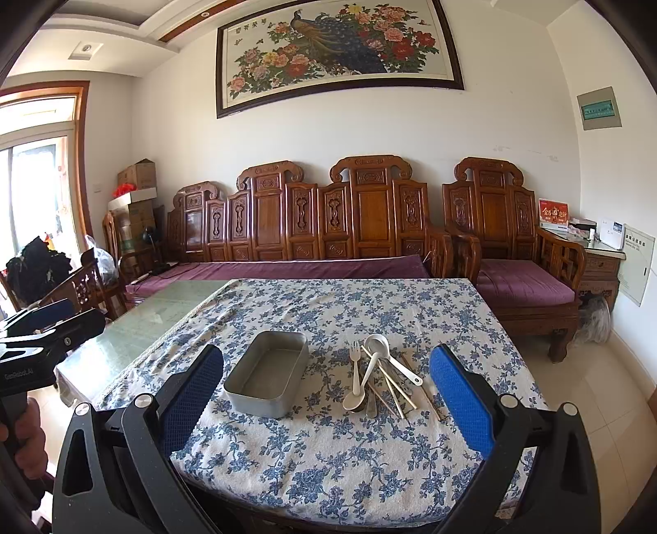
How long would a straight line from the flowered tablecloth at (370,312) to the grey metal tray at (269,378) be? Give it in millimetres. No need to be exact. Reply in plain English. Close to 357 millimeters.
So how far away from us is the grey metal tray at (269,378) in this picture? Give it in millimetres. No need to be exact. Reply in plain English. 500 millimeters, roughly.
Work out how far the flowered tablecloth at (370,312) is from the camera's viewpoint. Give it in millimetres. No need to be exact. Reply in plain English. Close to 731 millimeters.
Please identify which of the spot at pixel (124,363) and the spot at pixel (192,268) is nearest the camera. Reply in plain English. Pretty sure it's the spot at pixel (124,363).
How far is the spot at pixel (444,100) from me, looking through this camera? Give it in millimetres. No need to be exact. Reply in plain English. Somewhere near 1234 millimeters.
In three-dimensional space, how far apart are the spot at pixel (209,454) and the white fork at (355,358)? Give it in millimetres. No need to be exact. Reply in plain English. Somewhere around 366 millimeters.
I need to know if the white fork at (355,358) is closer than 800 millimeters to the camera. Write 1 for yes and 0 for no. 1
